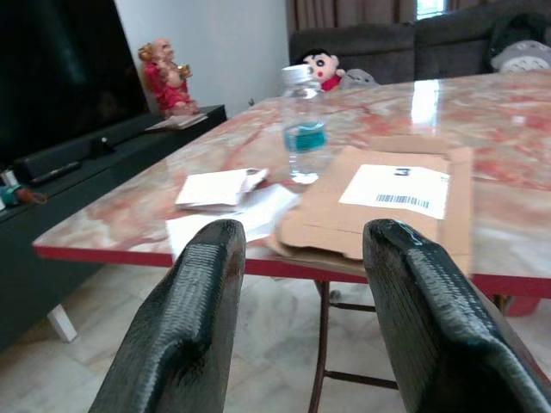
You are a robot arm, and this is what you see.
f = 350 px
What's the straight distance from pixel (537,249) over to pixel (387,192)? [meters]
=> 0.134
Next, the distance between pixel (504,120) and pixel (309,229). [meters]
=> 0.454
Pixel (401,229) — depth? [meters]
=> 0.086
For this image, determine the depth of pixel (387,192). [meters]
=> 0.356
Tell me how far into the scene pixel (424,263) sits, measured from the camera. [meters]
=> 0.068
How far off is pixel (309,229) from whoever took this picture? [meters]
=> 0.311
What's the length of the vector from pixel (484,283) to pixel (424,263)? [meters]
=> 0.232
the depth at pixel (484,283)? [meters]
=> 0.258
